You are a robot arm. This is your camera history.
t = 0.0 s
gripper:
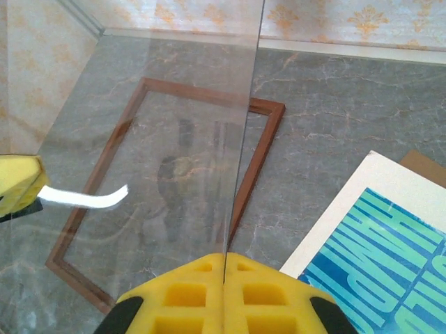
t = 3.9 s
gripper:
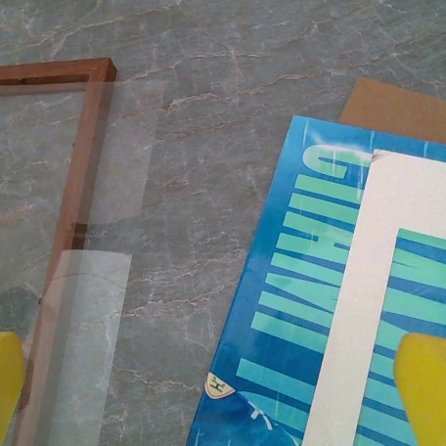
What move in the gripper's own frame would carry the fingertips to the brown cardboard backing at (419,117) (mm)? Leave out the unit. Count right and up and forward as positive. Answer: (+143, +15, +189)
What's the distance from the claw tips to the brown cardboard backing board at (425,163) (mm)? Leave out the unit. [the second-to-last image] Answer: 381
